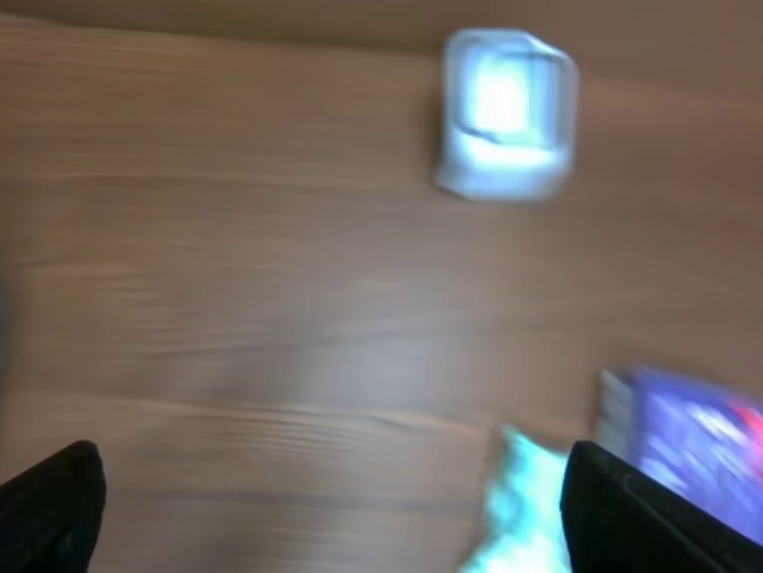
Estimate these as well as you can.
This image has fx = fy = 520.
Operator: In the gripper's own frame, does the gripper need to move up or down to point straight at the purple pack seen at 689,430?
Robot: down
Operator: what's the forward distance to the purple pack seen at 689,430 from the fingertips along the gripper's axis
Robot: approx. 0.240 metres
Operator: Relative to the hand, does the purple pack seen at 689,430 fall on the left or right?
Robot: right
